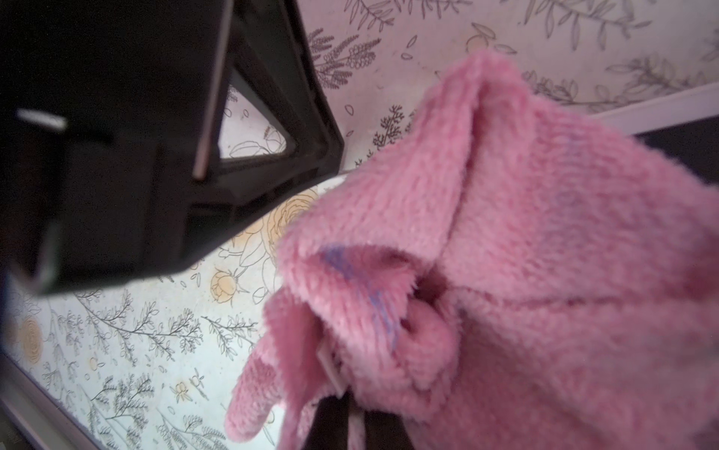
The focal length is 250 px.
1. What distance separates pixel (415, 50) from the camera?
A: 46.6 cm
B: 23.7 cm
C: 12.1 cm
C
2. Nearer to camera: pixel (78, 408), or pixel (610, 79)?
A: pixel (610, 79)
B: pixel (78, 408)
A
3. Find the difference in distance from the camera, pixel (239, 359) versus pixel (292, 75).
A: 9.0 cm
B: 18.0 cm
A
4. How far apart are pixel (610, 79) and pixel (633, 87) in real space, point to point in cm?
0.8 cm.
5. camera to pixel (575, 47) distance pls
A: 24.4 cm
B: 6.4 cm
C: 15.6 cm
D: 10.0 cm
D
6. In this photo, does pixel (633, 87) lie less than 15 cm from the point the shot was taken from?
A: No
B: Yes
B
